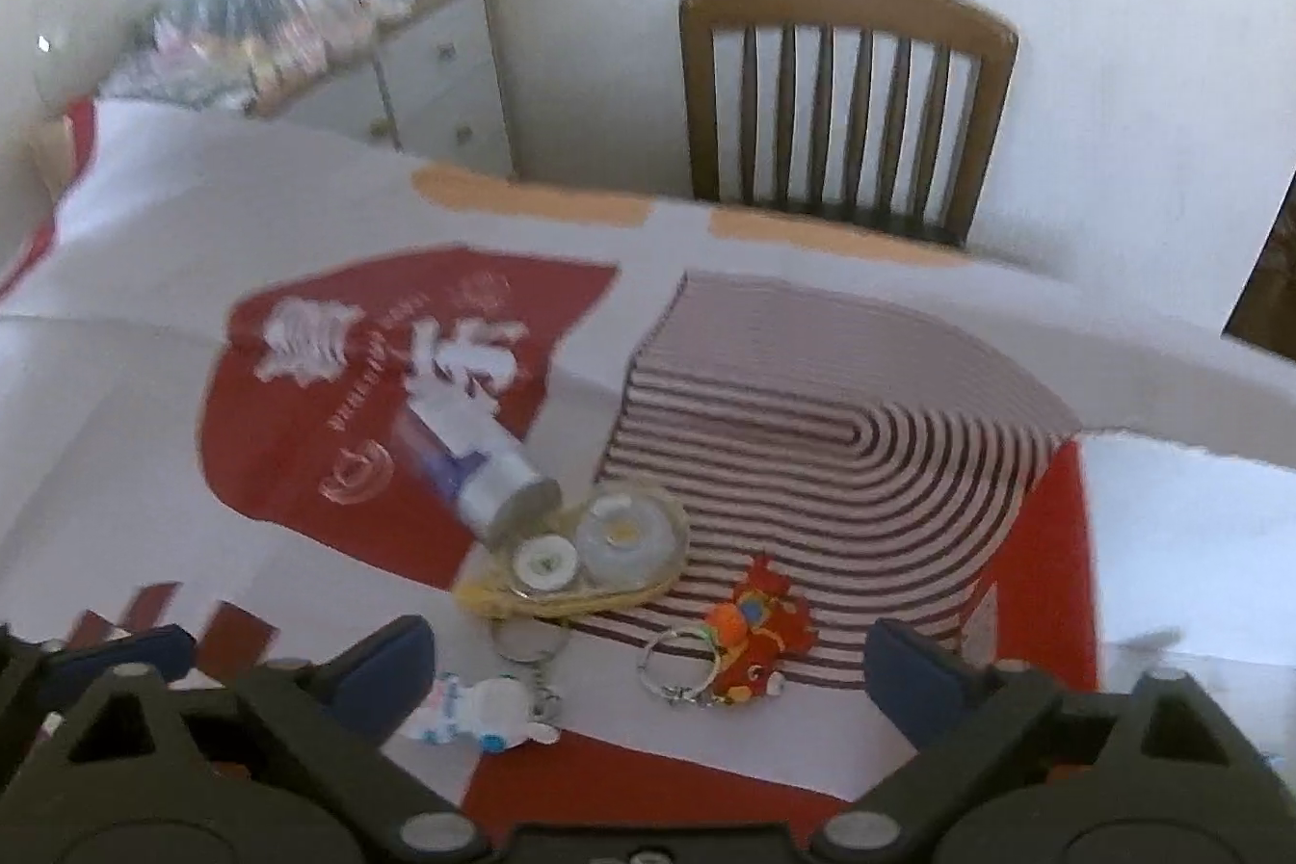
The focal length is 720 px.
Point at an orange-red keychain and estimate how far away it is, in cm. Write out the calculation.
Location: (754, 629)
Edges: (705, 618), (768, 695)
Size in the image = √((768 − 705)² + (695 − 618)²) = 99 px
Actual size ≈ 3.5 cm
Distance = focal length × actual size ÷ size in the image = 720 × 3.5 ÷ 99 = 25.5 cm
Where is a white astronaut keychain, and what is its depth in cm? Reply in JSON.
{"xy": [485, 711], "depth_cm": 22.3}
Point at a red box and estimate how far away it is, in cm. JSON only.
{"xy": [1246, 533], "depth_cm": 17.4}
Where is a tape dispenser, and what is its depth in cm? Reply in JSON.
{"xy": [600, 547], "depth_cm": 26.6}
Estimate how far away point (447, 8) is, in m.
0.824
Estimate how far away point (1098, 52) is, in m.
0.725
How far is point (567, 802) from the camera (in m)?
0.218
